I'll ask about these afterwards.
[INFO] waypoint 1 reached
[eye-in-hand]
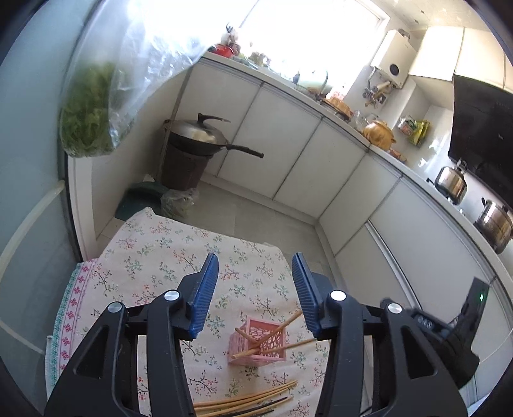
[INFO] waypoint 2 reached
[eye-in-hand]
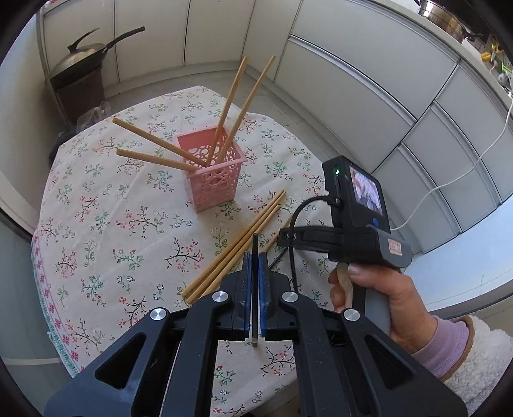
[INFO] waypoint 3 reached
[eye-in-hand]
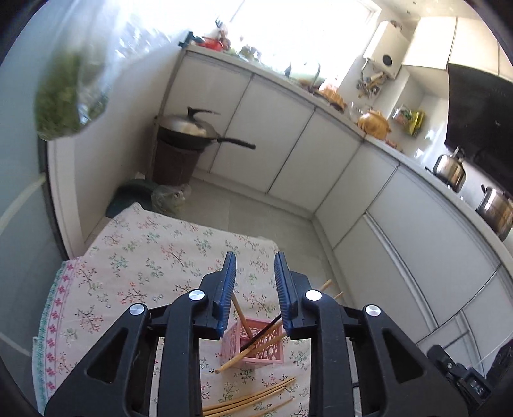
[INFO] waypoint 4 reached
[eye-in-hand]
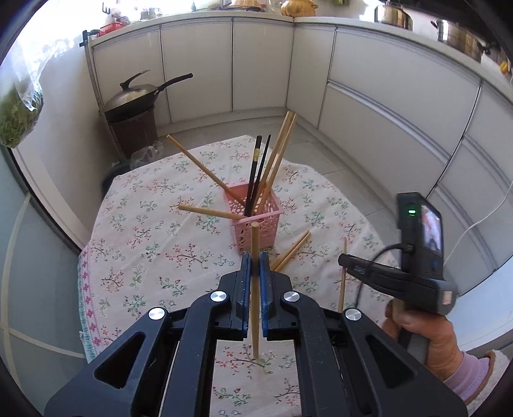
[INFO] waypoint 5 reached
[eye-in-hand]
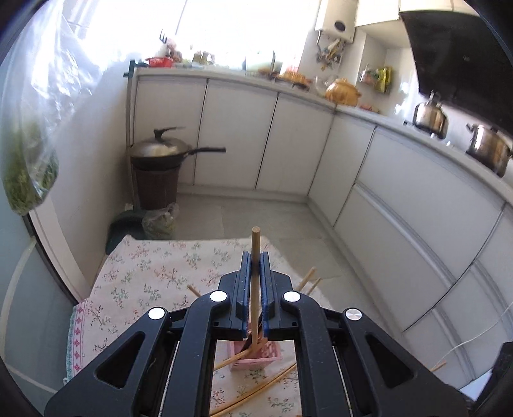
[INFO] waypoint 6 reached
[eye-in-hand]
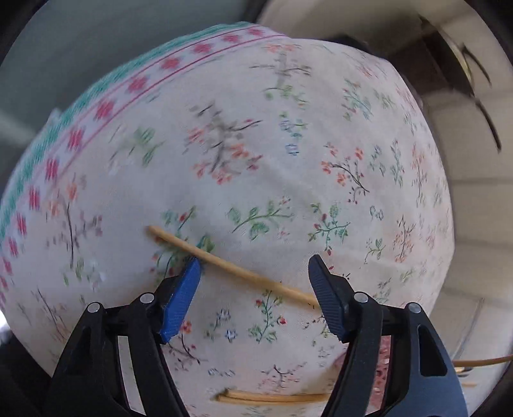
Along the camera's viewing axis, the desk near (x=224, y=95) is 125 mm out.
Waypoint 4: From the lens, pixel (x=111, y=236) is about 341 mm away.
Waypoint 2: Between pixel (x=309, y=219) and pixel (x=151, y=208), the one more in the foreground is pixel (x=151, y=208).
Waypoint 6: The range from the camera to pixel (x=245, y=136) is 132 mm.
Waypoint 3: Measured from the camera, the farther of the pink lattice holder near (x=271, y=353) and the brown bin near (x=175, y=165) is the brown bin.
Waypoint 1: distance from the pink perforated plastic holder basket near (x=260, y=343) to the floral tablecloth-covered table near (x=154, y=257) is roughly 299 mm
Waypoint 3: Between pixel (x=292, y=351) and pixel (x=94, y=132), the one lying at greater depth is pixel (x=94, y=132).
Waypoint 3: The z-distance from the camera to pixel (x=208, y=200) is 1137 mm.
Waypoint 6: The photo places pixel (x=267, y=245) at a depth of 140 mm.
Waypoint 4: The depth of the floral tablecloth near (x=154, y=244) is 341 mm.
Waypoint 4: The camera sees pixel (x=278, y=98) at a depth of 1236 mm.
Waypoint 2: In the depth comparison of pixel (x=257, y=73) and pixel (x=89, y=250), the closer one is pixel (x=89, y=250).
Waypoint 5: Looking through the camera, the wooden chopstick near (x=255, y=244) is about 125 mm away.
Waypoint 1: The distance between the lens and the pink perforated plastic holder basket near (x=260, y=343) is 304 mm.
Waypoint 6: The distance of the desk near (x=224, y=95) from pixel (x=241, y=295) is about 146 mm.
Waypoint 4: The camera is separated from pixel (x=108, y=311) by 240 mm.
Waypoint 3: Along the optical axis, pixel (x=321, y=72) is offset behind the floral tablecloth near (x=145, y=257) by 931 mm.
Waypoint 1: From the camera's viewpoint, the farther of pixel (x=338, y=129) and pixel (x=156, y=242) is pixel (x=338, y=129).
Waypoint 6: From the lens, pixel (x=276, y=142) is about 140 mm away.
